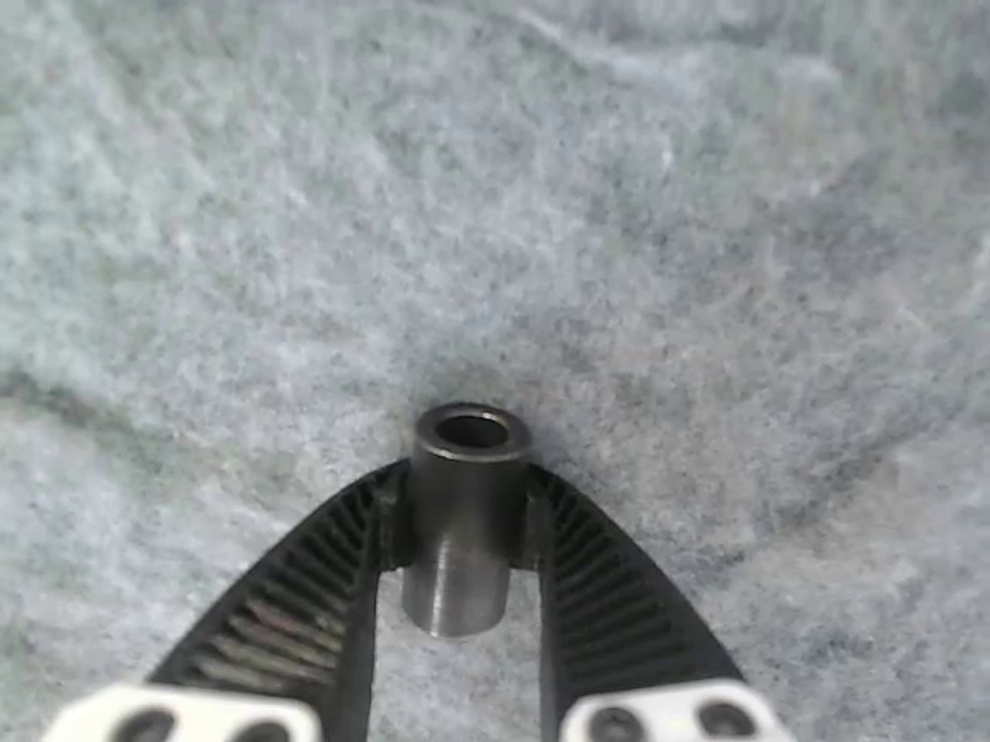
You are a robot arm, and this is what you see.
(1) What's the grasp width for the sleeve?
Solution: 0.019 m
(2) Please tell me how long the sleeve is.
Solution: 0.037 m
